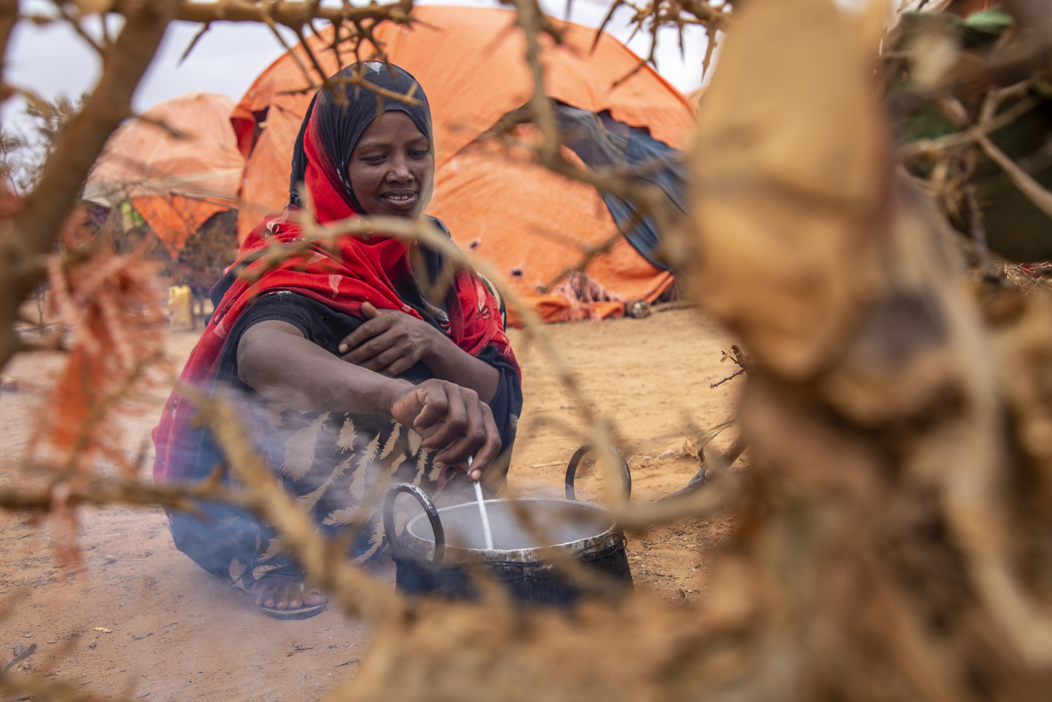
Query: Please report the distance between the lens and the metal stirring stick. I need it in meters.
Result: 1.43 meters
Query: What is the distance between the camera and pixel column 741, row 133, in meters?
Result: 0.62 meters
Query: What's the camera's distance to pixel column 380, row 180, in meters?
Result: 1.87 meters
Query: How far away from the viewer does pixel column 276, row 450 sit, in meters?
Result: 1.71 meters
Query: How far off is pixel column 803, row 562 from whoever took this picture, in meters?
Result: 0.63 meters
